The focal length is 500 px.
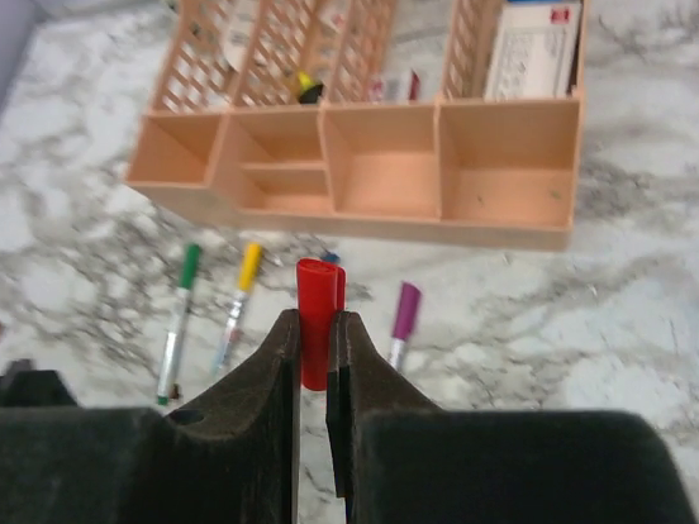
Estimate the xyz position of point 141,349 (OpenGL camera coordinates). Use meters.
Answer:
(-0.186, -0.079, -0.442)

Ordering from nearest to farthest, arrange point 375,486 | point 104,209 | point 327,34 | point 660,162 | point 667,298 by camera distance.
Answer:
point 375,486 → point 667,298 → point 660,162 → point 327,34 → point 104,209

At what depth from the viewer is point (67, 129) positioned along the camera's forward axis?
0.576 meters

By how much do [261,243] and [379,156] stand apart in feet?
0.418

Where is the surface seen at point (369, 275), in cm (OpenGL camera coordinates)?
(1.5, -1.0, -38.8)

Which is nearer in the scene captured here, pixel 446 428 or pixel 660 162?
pixel 446 428

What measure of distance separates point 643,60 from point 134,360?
0.477 meters

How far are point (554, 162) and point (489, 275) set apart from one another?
91mm

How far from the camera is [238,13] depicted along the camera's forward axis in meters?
0.482

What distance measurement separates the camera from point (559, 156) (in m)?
0.340

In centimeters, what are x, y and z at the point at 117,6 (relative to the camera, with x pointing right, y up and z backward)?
(-29.7, 32.6, -62.4)

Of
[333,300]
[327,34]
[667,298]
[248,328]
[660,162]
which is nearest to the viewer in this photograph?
[333,300]

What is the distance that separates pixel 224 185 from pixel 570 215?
0.791 ft

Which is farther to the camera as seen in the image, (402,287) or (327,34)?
(327,34)

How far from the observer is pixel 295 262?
414 mm

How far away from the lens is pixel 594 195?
0.347 meters

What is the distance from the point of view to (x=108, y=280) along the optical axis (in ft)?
1.578

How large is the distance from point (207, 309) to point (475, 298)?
226mm

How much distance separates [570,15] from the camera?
1.161 ft

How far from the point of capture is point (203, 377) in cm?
41.1

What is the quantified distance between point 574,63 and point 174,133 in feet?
1.037

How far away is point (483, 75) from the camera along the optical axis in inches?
15.68

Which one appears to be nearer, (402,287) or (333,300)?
(333,300)
